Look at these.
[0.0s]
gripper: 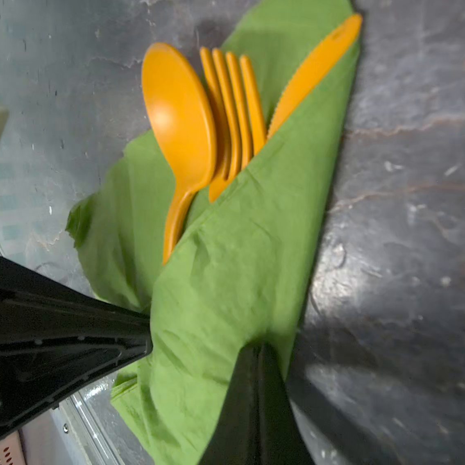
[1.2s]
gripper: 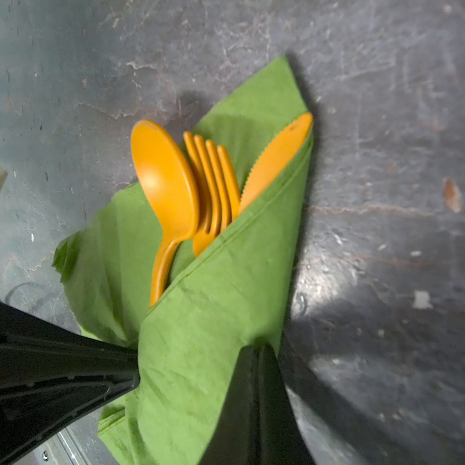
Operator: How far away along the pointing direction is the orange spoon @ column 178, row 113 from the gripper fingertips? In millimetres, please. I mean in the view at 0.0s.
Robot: approximately 36 mm
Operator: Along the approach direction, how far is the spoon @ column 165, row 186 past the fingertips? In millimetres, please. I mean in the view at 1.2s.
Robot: approximately 34 mm
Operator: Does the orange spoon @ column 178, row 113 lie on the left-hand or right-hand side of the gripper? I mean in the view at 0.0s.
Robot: left
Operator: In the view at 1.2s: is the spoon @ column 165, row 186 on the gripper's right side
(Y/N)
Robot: N
